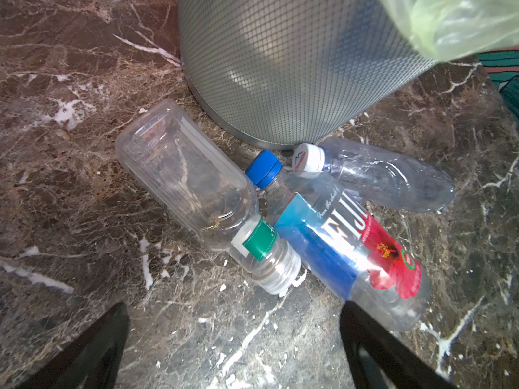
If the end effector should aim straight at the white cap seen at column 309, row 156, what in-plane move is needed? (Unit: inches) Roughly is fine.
3 to the right, 1 up
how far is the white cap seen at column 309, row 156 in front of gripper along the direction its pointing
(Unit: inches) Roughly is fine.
5
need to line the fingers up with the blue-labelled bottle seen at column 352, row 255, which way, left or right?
right
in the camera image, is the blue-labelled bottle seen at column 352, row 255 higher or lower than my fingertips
higher
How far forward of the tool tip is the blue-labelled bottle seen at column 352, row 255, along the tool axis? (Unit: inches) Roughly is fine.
3
